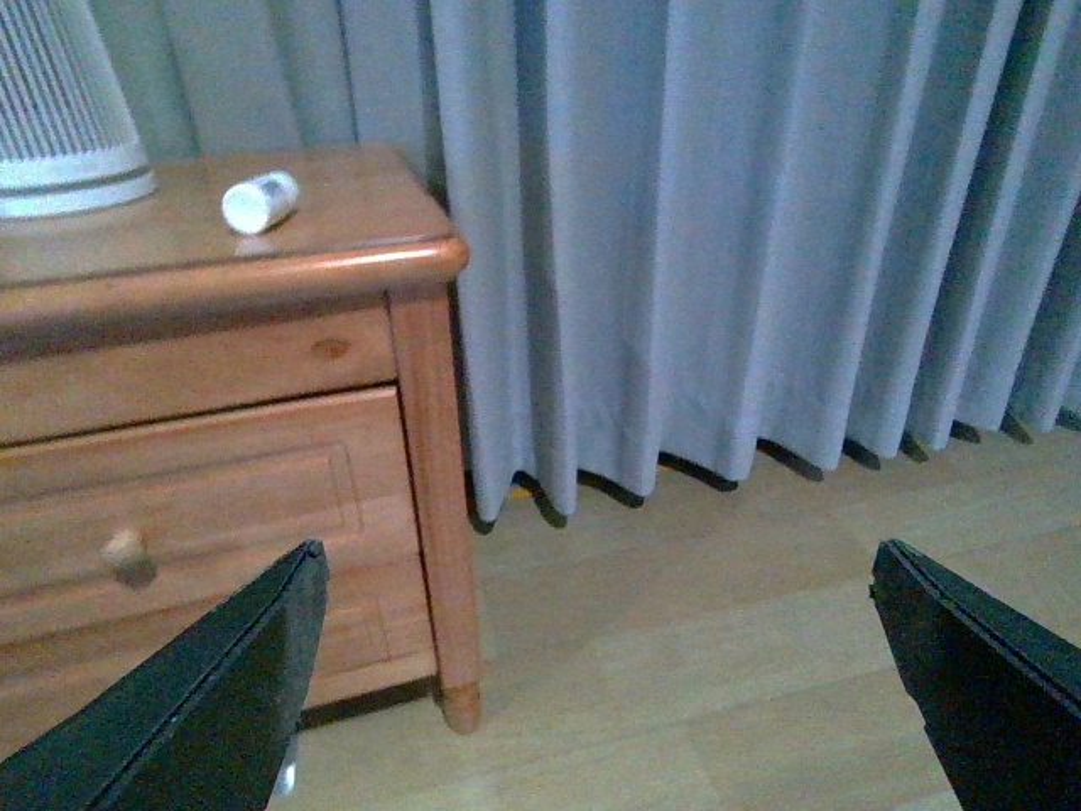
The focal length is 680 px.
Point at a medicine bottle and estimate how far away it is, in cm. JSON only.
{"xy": [262, 201], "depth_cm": 42.1}
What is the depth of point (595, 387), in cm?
89.6
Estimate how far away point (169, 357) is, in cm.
39.8
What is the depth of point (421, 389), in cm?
45.7
